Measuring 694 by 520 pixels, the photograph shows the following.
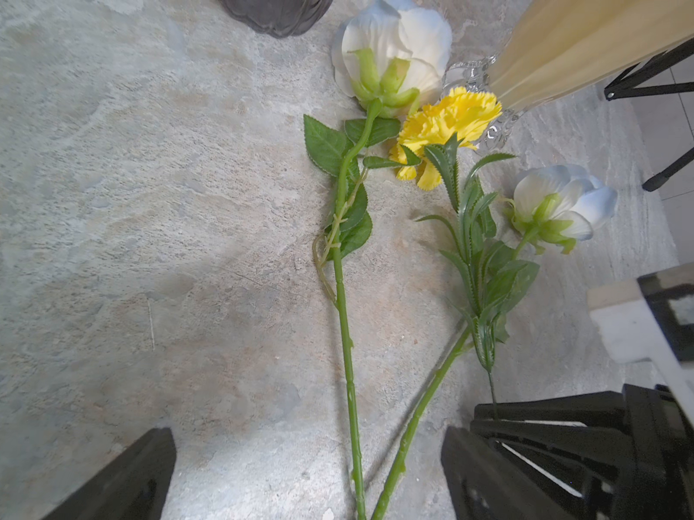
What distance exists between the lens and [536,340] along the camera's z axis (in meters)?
0.287

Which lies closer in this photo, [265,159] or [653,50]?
[265,159]

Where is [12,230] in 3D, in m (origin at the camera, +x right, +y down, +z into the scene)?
(-0.143, -0.012, 0.107)

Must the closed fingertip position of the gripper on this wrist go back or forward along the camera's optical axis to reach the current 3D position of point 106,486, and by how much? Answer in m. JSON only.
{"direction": "back", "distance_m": 0.036}

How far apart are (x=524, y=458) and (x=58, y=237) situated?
0.954 ft

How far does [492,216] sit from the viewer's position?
0.971ft

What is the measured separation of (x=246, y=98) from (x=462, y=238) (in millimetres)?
172

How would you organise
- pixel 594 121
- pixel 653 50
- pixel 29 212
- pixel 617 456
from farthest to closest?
pixel 594 121
pixel 653 50
pixel 617 456
pixel 29 212

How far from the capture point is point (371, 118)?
207 mm

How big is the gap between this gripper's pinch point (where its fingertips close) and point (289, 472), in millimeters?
75

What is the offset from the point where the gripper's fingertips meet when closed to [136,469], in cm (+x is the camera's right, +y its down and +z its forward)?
(-3.9, -0.6, -2.9)

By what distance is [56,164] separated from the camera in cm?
12.1

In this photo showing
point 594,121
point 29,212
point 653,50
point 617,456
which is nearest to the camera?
point 29,212

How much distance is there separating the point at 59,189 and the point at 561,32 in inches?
12.53

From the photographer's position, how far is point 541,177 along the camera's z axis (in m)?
0.280

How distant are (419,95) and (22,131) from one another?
221 mm

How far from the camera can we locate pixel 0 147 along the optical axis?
4.38 inches

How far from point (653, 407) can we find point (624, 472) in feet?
0.122

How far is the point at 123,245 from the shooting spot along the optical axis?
0.422 ft

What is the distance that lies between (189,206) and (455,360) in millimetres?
208

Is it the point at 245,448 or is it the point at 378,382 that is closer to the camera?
the point at 245,448

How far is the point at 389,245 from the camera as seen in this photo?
8.65 inches

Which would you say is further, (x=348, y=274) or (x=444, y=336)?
(x=444, y=336)

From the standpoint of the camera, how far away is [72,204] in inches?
4.77

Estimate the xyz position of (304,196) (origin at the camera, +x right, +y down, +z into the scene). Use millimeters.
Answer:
(-29, -38, 190)

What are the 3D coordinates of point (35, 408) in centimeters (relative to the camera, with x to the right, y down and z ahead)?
(-12.5, 5.6, 9.9)

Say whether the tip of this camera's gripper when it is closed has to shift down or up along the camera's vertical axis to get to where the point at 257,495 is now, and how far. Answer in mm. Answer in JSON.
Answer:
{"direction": "down", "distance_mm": 55}
